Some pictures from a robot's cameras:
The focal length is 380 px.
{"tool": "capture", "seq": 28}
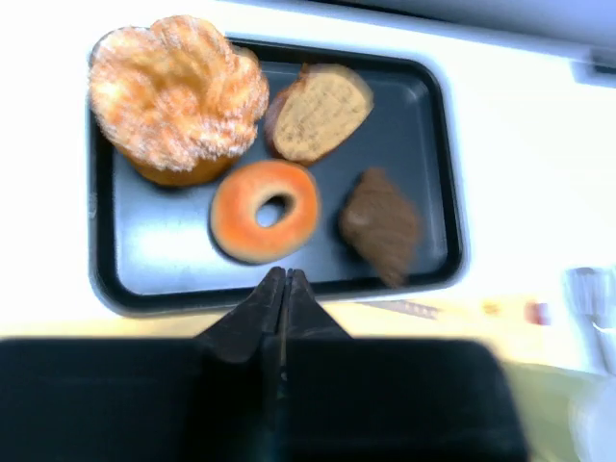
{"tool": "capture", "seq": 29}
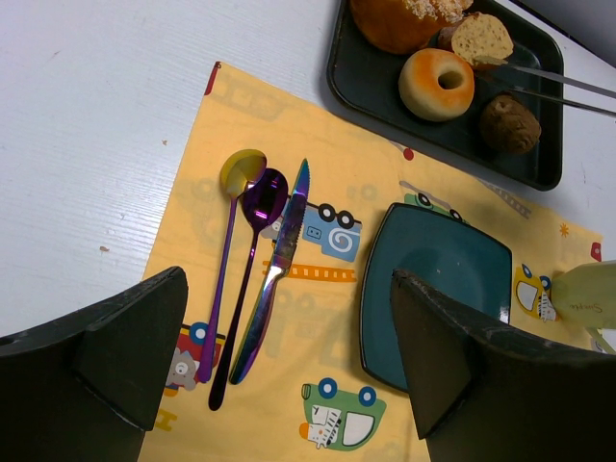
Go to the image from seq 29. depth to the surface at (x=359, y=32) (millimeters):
433
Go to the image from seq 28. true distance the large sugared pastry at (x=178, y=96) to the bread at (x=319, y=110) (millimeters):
132
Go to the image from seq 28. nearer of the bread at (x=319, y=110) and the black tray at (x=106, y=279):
black tray
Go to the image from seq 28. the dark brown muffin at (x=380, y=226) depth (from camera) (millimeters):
319
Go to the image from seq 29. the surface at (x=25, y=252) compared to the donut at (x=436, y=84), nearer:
surface at (x=25, y=252)
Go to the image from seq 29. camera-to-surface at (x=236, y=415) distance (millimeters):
313
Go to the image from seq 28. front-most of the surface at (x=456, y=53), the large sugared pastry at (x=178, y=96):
large sugared pastry at (x=178, y=96)
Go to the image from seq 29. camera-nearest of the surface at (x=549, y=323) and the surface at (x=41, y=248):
surface at (x=41, y=248)
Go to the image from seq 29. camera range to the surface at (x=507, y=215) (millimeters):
465
